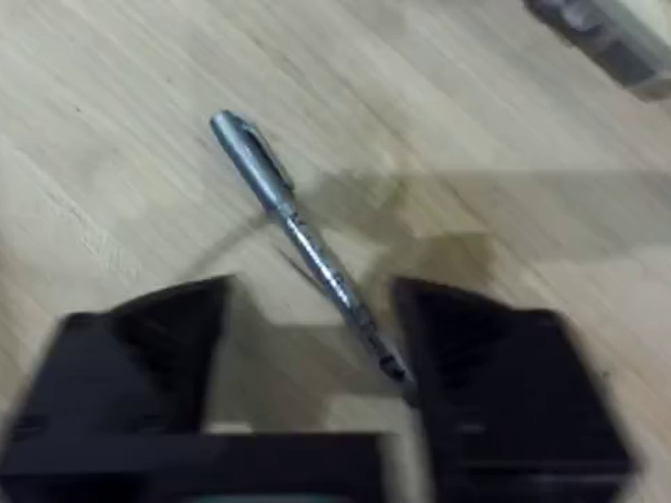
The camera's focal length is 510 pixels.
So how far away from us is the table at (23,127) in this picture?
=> 21.6 centimeters
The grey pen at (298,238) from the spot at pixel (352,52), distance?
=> 7.8 centimeters
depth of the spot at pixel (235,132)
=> 20.0 centimeters
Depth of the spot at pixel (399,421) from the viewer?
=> 21.3 centimeters
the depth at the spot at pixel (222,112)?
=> 20.1 centimeters
